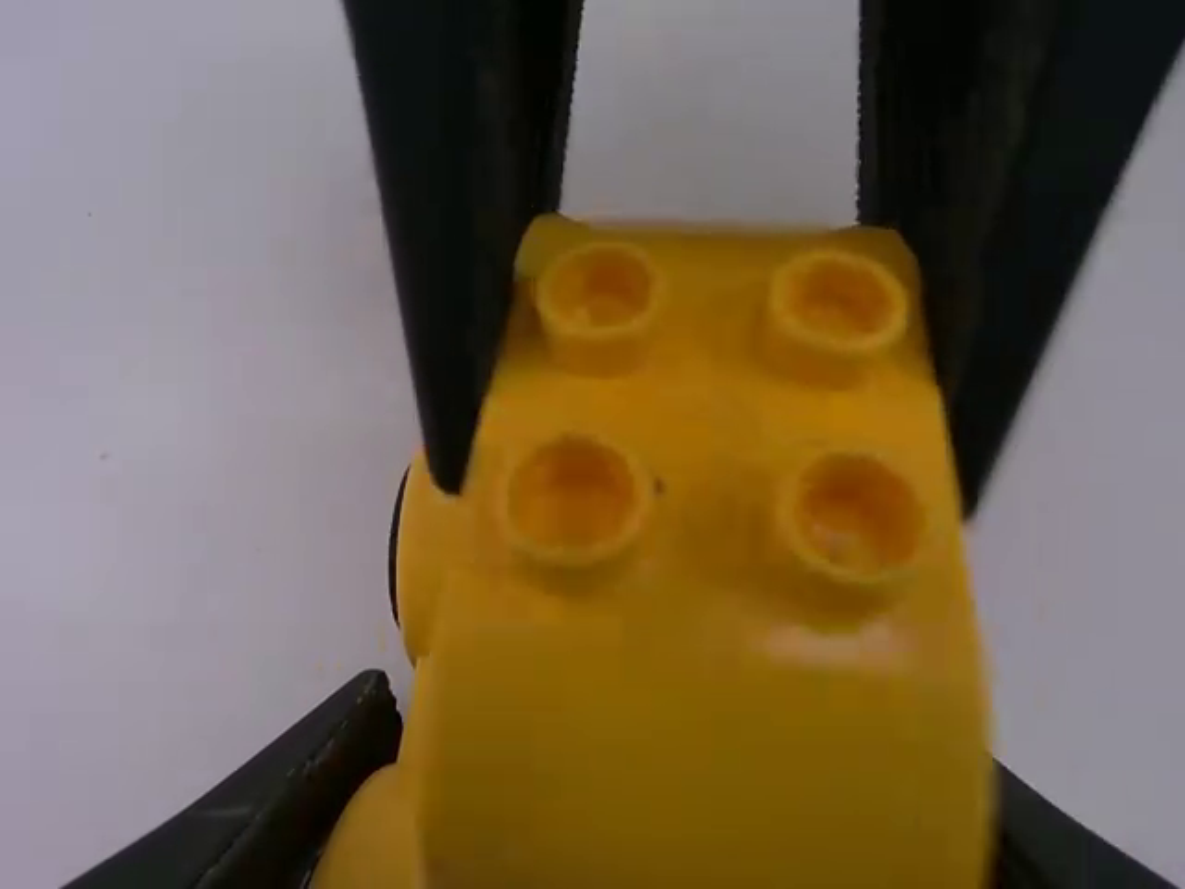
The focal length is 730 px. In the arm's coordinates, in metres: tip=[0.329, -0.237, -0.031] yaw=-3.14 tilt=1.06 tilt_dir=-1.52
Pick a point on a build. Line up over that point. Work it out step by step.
Build: at (713, 536)
Spot straight below the gripper: (612, 713)
Offset right in the picture ≈ 0.010 m
Offset up in the picture ≈ -0.003 m
Picture right, in the arm's axes = (cos(yaw), sin(yaw)) = (cos(-3.14), sin(-3.14)) = (-1.000, -0.002)
Picture up, in the arm's axes = (-sin(yaw), cos(yaw)) = (0.002, -1.000)
Move = offset right × picture right + offset up × picture up = 0.010 × (-1.000, -0.002) + (-0.003) × (0.002, -1.000) = (-0.010, 0.003) m
Goal = tip + move = (0.329, -0.237) + (-0.010, 0.003) = (0.319, -0.234) m
Distance to move = √((-0.010)² + 0.003²) = 0.010 m
Lined up already (within 0.02 m)? 0.010 < 0.02, so yes
